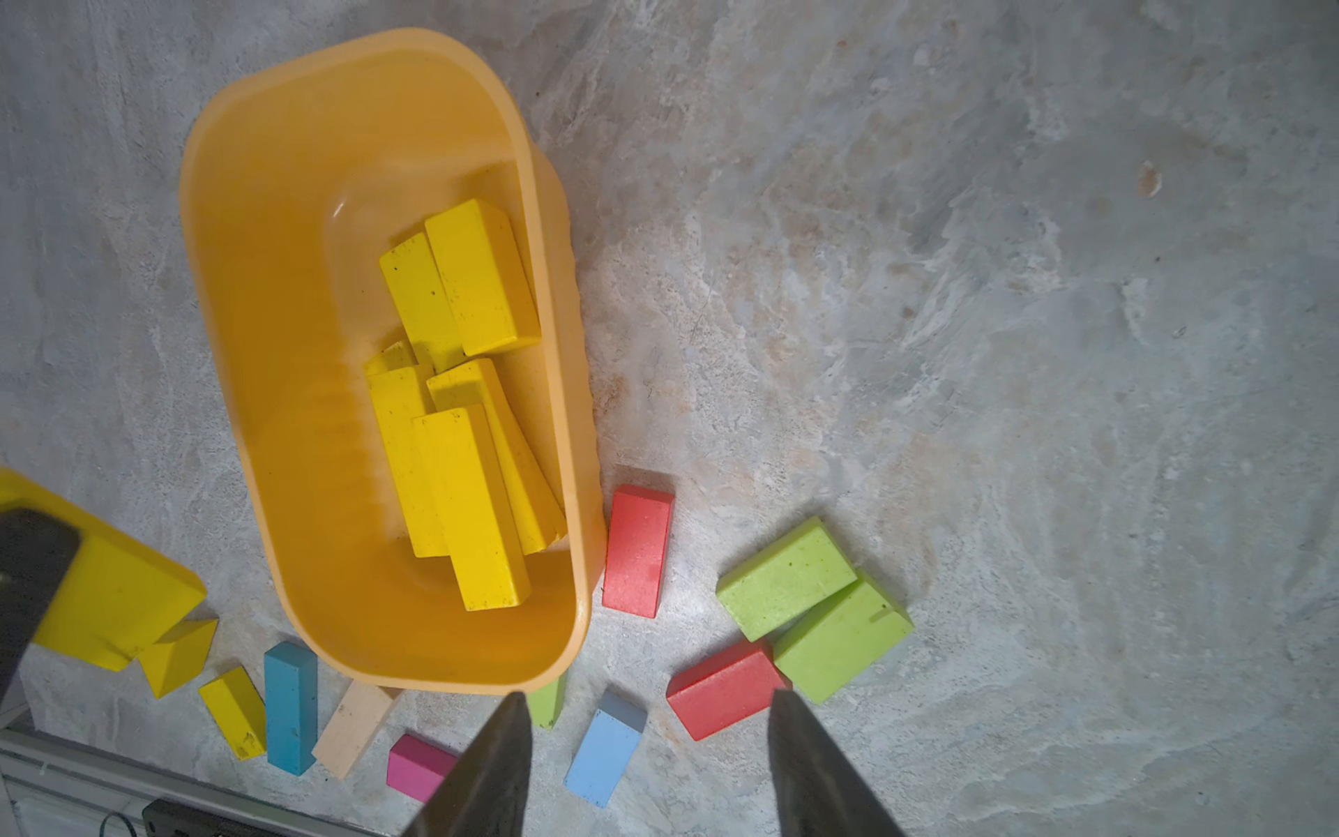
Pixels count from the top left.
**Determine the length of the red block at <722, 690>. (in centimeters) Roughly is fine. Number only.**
6

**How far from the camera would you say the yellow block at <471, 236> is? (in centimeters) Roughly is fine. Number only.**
20

